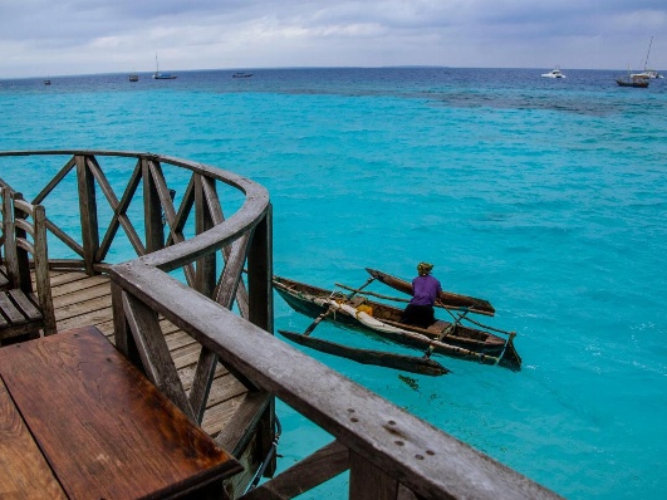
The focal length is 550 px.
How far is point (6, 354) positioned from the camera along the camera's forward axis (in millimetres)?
2215

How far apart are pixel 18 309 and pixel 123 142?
1800 inches

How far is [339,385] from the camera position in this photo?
4.14ft

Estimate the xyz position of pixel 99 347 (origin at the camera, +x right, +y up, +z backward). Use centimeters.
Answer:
(-97, -40, -226)

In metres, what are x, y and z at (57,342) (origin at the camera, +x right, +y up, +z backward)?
(-1.17, -0.39, -2.30)

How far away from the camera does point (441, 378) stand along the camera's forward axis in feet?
35.4

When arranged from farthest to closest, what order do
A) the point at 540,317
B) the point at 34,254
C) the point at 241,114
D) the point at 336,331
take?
the point at 241,114 > the point at 540,317 > the point at 336,331 > the point at 34,254

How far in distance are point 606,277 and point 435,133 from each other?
1282 inches

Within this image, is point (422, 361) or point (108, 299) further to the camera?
point (422, 361)

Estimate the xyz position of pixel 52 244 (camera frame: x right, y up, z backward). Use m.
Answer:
(-10.05, 0.20, -19.47)

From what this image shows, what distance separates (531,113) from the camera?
6191 centimetres

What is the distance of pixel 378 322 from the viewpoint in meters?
10.0

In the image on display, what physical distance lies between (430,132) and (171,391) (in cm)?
4994

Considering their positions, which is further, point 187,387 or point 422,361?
point 422,361

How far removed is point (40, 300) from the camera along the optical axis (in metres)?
3.59

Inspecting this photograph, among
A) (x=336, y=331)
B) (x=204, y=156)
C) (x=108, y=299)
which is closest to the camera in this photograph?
(x=108, y=299)

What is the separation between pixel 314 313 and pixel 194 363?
7267 mm

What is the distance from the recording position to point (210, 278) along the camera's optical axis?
12.9 feet

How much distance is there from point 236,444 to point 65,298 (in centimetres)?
307

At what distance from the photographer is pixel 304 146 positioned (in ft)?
143

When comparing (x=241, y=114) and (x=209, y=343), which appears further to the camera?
(x=241, y=114)

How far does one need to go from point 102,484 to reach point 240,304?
205 centimetres

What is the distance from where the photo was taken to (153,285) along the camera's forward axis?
186 centimetres
